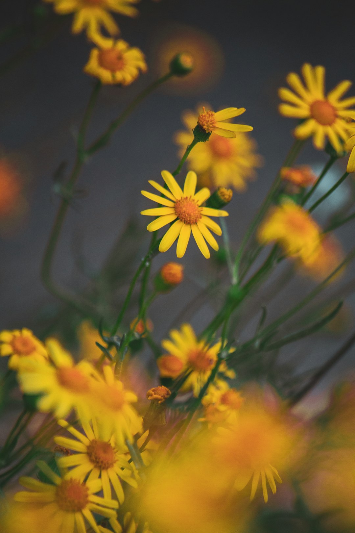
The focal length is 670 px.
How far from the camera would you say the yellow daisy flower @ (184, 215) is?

about 186 mm

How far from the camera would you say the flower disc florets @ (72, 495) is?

about 169 mm

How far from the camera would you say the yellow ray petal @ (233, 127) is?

about 179 mm

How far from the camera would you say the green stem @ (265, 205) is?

about 225 mm

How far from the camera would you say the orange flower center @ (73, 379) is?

about 159 mm

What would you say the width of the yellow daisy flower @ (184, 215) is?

about 27 mm

